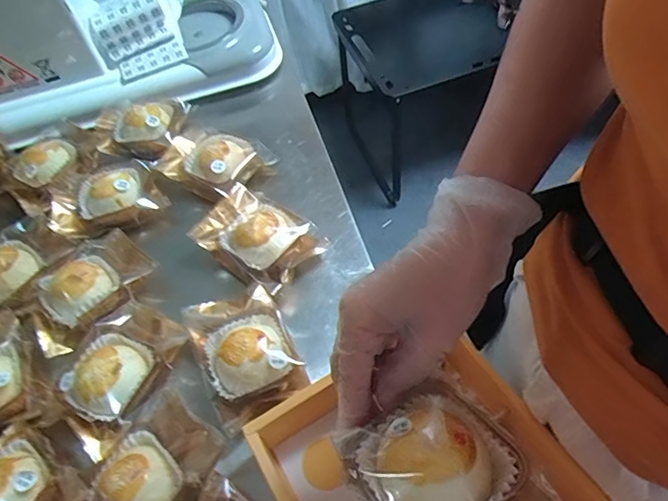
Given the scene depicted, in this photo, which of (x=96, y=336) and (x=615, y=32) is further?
(x=96, y=336)

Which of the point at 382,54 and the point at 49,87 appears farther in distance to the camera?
the point at 382,54

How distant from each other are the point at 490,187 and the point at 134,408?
32.3 cm

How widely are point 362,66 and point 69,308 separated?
1.232m

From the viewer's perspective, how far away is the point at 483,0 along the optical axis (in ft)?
4.982

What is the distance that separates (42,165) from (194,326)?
1.010 feet

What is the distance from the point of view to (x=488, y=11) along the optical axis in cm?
149.7

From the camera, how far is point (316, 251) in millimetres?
493

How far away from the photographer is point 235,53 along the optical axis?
2.260ft

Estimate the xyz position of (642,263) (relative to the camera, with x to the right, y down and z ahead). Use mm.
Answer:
(143, 6, 234)

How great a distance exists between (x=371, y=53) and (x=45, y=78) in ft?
3.306

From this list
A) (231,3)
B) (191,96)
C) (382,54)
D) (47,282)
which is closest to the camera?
(47,282)

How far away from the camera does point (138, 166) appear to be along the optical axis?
593 mm

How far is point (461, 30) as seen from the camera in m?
1.487

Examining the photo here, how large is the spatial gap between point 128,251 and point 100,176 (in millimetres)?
115

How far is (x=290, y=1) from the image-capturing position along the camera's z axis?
167.3 cm

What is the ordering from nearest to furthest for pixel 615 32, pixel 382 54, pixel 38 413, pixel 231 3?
pixel 615 32
pixel 38 413
pixel 231 3
pixel 382 54

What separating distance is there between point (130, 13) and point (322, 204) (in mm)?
379

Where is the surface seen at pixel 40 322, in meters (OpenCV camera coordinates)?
(-0.277, 0.068, 0.479)

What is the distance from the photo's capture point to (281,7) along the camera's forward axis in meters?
1.654

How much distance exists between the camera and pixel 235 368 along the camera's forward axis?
40.2 cm

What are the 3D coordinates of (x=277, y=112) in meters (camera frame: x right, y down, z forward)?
(-0.088, -0.214, 0.786)

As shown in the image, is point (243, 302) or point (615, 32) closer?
point (615, 32)
